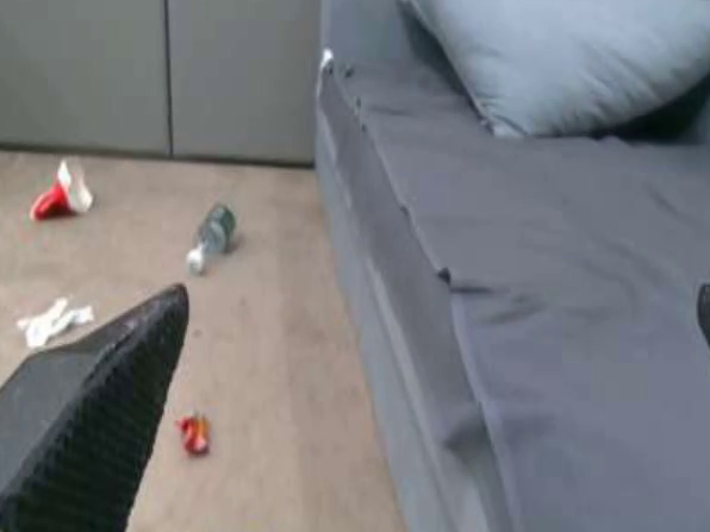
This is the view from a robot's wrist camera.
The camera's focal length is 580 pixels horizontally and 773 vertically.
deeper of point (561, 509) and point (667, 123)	point (667, 123)
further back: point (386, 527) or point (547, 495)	point (386, 527)
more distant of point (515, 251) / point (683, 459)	point (515, 251)
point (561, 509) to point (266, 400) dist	59.0 cm
